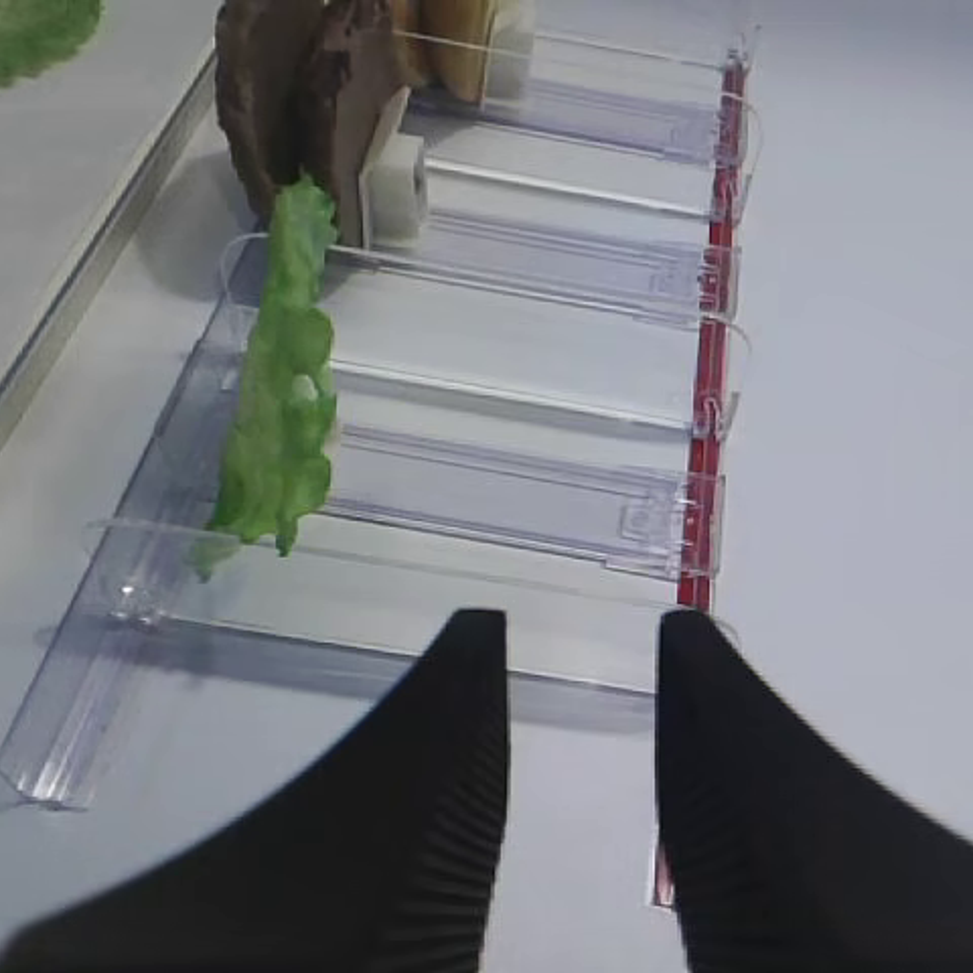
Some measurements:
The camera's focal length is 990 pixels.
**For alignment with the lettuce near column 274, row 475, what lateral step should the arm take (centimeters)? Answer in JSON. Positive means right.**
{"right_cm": -7.9}

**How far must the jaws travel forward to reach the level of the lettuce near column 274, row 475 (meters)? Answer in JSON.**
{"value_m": 0.129}

